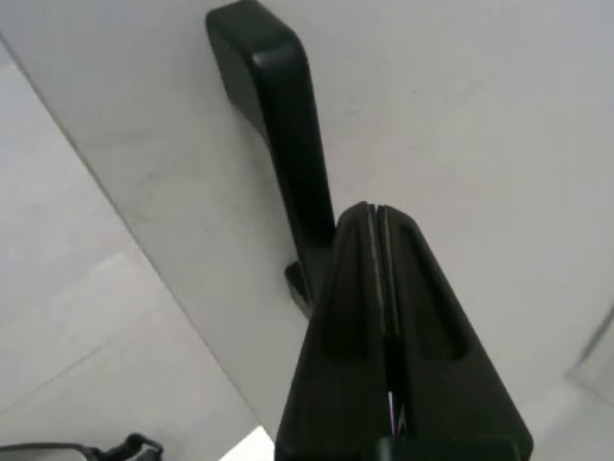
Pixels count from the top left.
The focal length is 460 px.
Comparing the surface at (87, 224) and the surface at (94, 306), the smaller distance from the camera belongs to the surface at (94, 306).
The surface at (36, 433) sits 76.5 cm from the camera.
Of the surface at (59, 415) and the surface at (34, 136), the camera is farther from the surface at (34, 136).
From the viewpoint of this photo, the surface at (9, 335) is 91.7 cm away.
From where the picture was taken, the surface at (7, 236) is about 112.9 cm away.
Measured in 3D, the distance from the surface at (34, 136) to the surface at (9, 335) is 76.7 cm.
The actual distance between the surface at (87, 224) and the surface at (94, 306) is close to 26.6 cm.
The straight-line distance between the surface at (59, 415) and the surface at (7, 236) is 53.7 cm.
